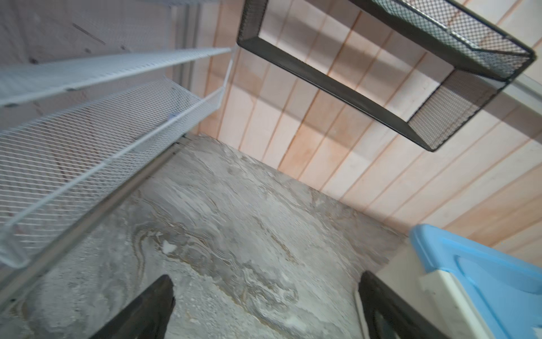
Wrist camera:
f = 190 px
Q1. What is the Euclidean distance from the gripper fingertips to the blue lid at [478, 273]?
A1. The fingertips are 33.0 centimeters from the blue lid at [478, 273].

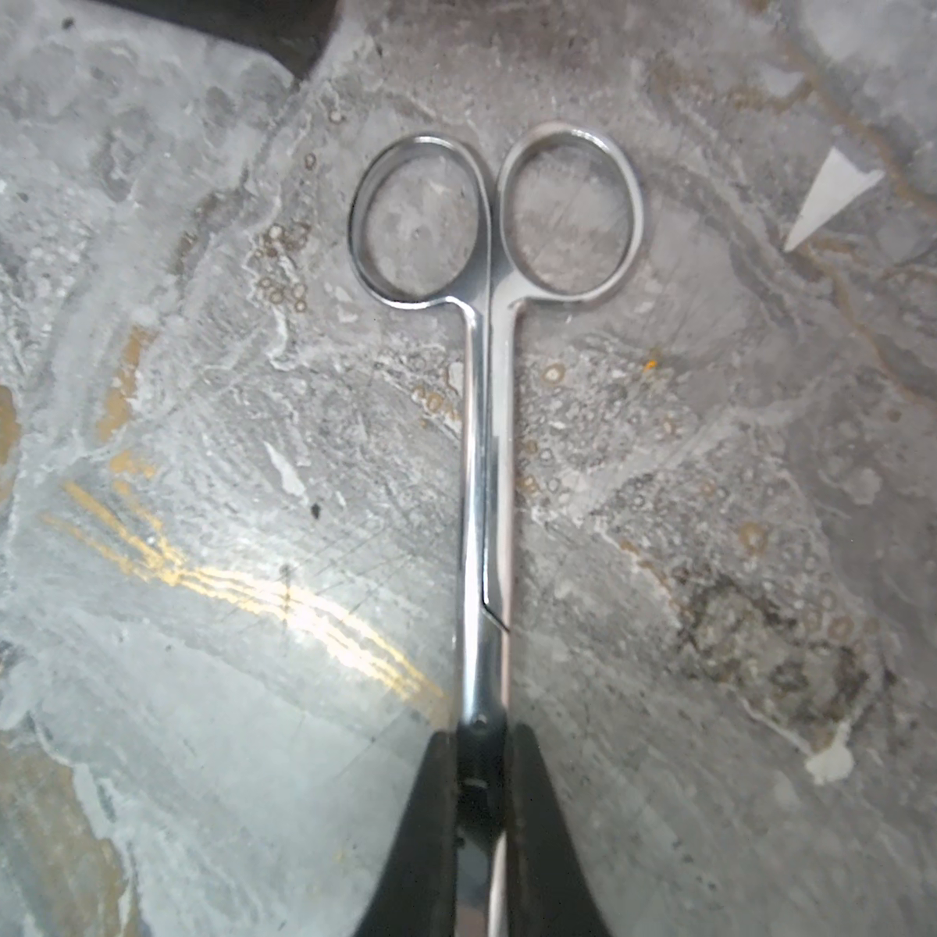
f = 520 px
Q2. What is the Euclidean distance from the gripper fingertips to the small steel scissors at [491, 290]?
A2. The fingertips are 8.1 centimeters from the small steel scissors at [491, 290].

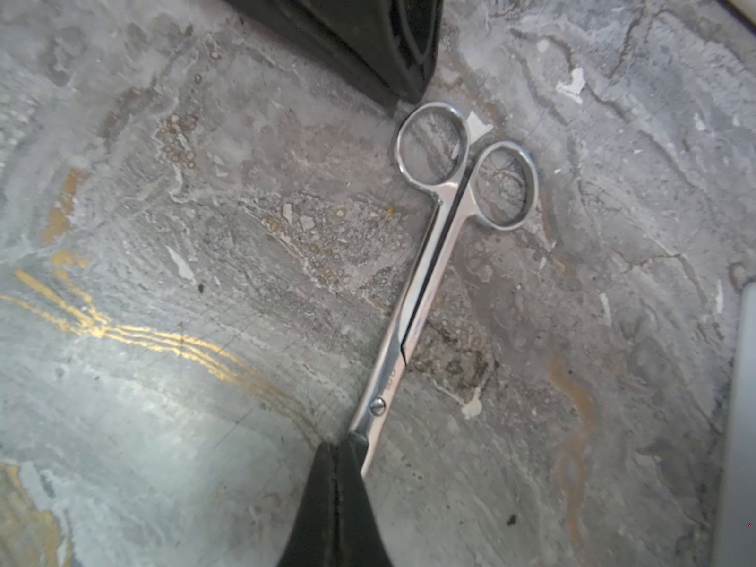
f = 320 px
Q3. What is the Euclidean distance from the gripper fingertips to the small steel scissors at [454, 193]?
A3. The fingertips are 9.4 centimeters from the small steel scissors at [454, 193].

